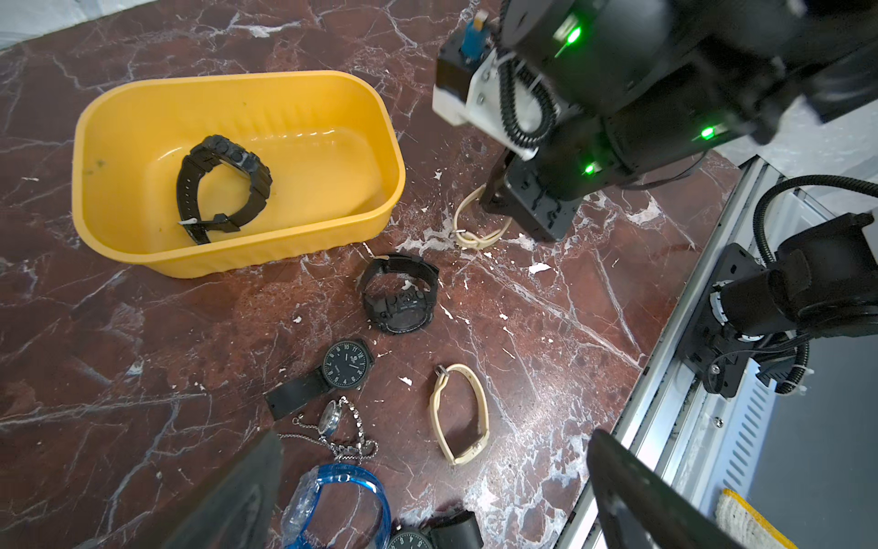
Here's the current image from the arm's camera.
How much jaw opening does the chunky black watch at (215, 151) require?
(A) 8.4 centimetres
(B) 18.2 centimetres
(C) 5.7 centimetres
(D) 12.4 centimetres
(A)
How far back from the lens is the cream watch at (443, 372)?
(A) 52.7 centimetres
(B) 27.6 centimetres
(C) 100.6 centimetres
(B)
How far is the cream watch at (443, 372) to the translucent blue plastic watch at (334, 473)?
(A) 23.4 centimetres
(B) 11.0 centimetres
(C) 49.9 centimetres
(B)
